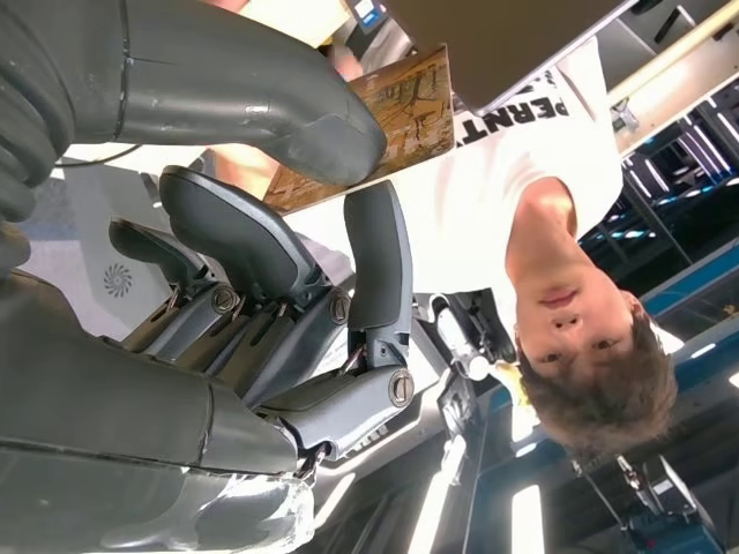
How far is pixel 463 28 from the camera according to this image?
20.4 cm

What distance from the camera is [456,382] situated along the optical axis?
5.04 metres

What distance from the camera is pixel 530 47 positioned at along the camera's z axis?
19.0 centimetres

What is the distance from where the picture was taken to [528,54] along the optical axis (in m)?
0.19

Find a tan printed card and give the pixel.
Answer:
(390, 110)

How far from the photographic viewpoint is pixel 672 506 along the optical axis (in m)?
1.78

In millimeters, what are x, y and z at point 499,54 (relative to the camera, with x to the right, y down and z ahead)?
(51, -87, 195)

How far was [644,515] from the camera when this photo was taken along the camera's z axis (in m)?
1.87

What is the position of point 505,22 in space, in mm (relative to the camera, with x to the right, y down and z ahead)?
(54, -101, 197)

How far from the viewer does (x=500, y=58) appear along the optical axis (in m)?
0.19

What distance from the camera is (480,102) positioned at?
194 mm
